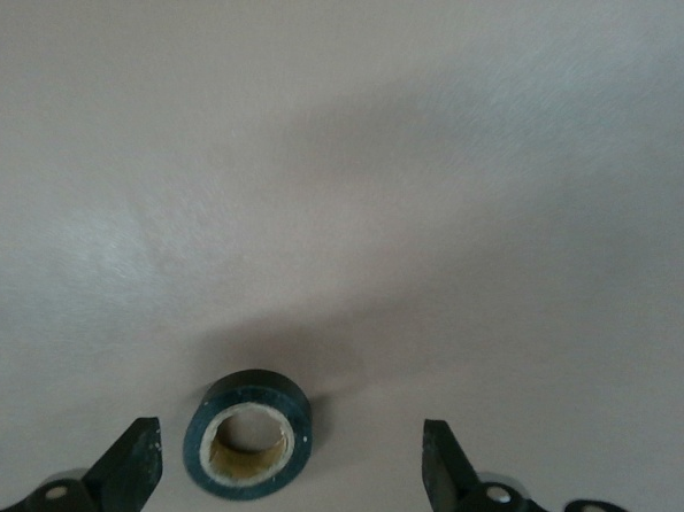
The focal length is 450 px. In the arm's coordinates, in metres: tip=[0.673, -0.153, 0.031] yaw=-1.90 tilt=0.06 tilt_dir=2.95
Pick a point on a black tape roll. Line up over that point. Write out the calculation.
Black tape roll: pixel (250, 434)
Going straight down, the gripper lands at: (293, 430)
Gap right in the image ≈ -0.021 m
Gap up in the image ≈ -0.010 m
Image right, in the arm's axes = (cos(yaw), sin(yaw)) = (cos(-1.90), sin(-1.90)) = (-0.323, -0.946)
Image up, in the arm's axes = (-sin(yaw), cos(yaw)) = (0.946, -0.323)
Move = gap right * image right + gap up * image up = -0.021 * (-0.323, -0.946) + (-0.010) * (0.946, -0.323) = (-0.003, 0.023) m
Target = tip + move = (0.673, -0.153) + (-0.003, 0.023) = (0.670, -0.130) m
Length of the move = sqrt((-0.003)^2 + 0.023^2) = 0.023 m
Lined up before the move (within 0.02 m)? 0.023 >= 0.02, so no
